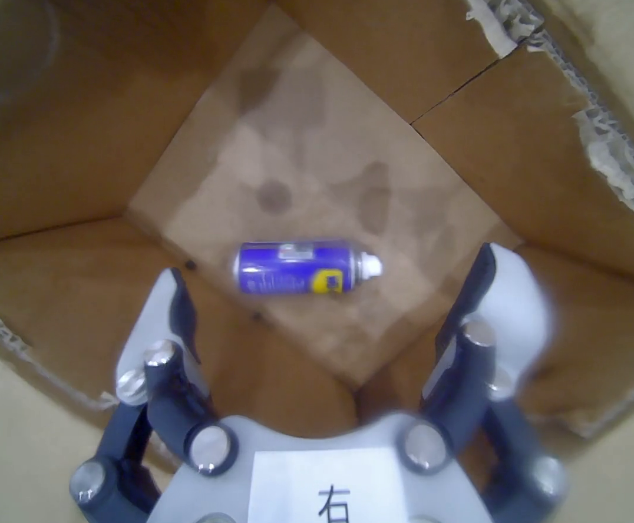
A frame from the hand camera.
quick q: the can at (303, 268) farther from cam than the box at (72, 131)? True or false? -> True
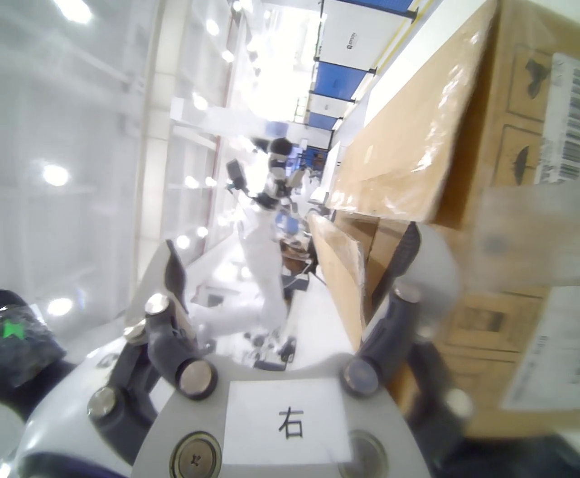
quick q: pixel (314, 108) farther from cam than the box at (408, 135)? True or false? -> True
